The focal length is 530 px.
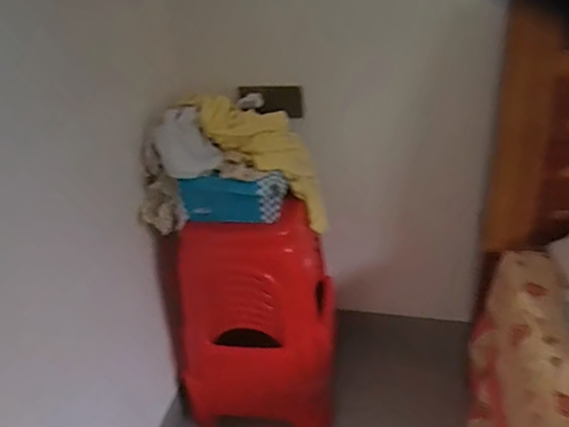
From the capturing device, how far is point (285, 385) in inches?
58.38

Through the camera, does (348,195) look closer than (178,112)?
No

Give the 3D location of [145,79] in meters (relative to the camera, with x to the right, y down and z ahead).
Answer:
(-0.386, -0.370, 1.473)

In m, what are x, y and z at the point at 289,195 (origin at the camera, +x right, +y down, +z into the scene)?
(0.011, -0.042, 1.256)

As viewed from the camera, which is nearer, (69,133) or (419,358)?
(69,133)

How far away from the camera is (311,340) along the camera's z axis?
143.2cm

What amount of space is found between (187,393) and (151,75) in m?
0.874

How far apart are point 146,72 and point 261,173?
0.531 meters

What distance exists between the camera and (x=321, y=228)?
1.304 metres

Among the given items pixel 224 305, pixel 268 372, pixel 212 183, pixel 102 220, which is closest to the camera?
pixel 212 183

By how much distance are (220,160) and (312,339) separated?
1.813 feet

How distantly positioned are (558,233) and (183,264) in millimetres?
862

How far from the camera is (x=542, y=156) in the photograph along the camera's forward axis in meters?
1.149

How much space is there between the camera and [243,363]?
4.559 ft

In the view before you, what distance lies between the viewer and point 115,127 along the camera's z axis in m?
1.481

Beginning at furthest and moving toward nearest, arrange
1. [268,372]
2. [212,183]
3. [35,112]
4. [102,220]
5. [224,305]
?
[102,220]
[268,372]
[224,305]
[212,183]
[35,112]

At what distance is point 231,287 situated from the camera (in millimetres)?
1277

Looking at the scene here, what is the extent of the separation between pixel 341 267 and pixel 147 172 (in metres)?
0.717

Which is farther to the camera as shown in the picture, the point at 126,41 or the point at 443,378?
the point at 443,378

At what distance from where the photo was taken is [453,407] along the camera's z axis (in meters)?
1.557

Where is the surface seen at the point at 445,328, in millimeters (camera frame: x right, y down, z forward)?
(504, 360, 1667)

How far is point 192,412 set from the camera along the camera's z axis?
1.448m

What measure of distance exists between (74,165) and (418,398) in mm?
1195
